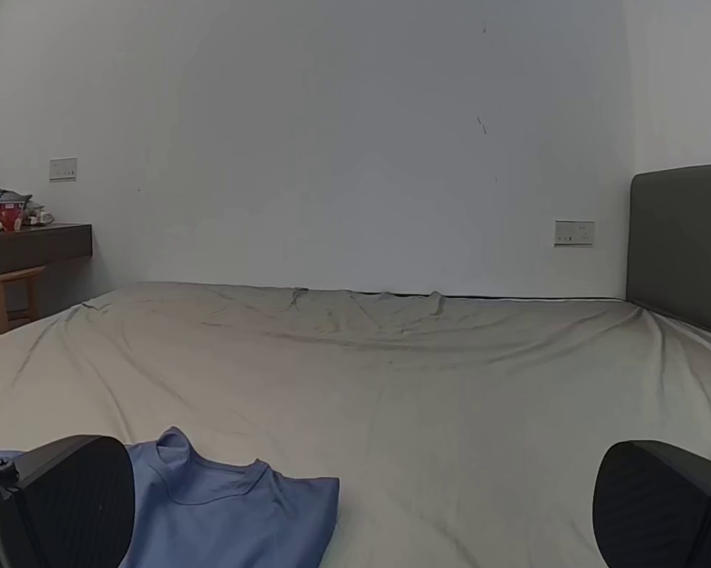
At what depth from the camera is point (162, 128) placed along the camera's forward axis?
1472mm

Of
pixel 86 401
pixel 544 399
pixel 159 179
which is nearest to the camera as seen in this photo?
pixel 86 401

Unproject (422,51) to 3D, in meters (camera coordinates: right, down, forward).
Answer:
(0.248, -0.865, 1.369)

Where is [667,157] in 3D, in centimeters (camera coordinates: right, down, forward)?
(113.5, -43.3, 117.5)

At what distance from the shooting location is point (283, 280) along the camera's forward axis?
1557 mm

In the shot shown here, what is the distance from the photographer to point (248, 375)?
0.785 m

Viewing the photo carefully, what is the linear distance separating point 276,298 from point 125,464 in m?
1.338

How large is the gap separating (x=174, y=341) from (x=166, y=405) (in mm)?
341

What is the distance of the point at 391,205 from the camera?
4.863 feet

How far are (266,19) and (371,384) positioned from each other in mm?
1418

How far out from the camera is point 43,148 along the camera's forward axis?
1.506m

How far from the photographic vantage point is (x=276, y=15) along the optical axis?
1371mm

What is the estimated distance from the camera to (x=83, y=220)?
1.559 meters

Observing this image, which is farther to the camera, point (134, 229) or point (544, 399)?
point (134, 229)

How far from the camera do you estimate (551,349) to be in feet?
3.064

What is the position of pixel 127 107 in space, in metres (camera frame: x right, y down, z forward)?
(-0.966, -0.714, 1.460)

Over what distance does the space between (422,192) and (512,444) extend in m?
1.081

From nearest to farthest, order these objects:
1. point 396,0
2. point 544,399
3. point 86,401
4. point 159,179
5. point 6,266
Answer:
point 86,401 → point 544,399 → point 6,266 → point 396,0 → point 159,179

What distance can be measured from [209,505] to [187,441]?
106 mm

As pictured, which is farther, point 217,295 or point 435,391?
point 217,295

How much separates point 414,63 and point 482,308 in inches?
36.43

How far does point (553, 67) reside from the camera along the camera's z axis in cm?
133.8

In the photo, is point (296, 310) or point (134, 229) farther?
point (134, 229)
